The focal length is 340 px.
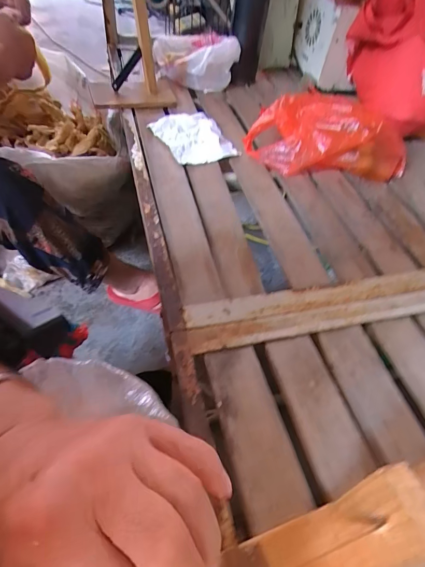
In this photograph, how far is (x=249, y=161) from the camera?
637 millimetres

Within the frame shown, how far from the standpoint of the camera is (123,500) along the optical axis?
5.29 inches

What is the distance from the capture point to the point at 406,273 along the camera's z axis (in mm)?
496

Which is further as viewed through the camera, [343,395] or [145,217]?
[145,217]

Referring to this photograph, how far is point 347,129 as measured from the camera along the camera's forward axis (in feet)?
1.966

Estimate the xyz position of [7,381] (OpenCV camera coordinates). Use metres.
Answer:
(-0.126, 0.060, 0.208)

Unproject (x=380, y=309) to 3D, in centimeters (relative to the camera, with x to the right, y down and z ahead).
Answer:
(22.1, 3.4, 44.5)

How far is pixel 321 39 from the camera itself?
833mm

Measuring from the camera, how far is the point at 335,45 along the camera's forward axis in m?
0.783

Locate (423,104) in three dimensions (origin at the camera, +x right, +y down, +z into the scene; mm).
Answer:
(420, -356, 675)

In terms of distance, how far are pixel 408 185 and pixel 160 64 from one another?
24.88 inches

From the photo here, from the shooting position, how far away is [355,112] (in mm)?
596

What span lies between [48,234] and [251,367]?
399mm

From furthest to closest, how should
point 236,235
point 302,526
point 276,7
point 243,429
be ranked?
point 276,7 → point 236,235 → point 243,429 → point 302,526

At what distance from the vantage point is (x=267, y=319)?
42.3 centimetres

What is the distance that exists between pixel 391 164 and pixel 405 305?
1.028 feet

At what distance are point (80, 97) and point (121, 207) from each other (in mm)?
302

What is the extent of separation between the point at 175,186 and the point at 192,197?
38mm

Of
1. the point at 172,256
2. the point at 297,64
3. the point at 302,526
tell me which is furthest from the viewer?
the point at 297,64

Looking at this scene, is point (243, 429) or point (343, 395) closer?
point (243, 429)

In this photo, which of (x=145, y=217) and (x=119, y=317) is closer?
(x=145, y=217)

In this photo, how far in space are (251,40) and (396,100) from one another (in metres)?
0.350

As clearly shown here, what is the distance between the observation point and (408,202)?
60.9cm
